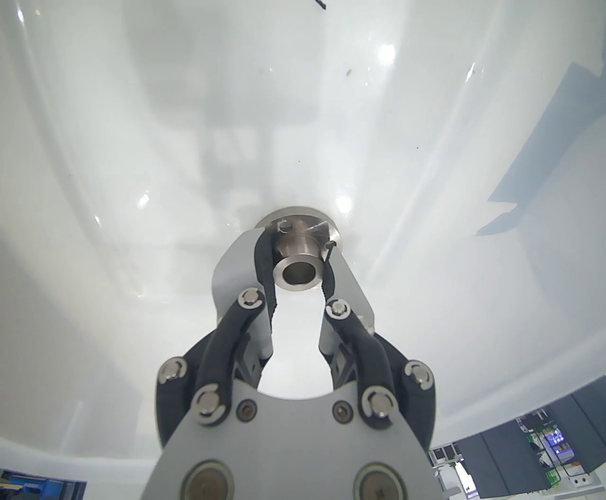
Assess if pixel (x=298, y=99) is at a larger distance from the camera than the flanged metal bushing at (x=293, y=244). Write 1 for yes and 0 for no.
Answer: 0
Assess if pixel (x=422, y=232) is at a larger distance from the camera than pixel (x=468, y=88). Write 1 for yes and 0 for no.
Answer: 1
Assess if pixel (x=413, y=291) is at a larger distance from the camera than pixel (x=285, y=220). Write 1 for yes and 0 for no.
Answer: 1
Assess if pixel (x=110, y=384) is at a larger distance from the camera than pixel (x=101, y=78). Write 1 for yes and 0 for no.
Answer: 1
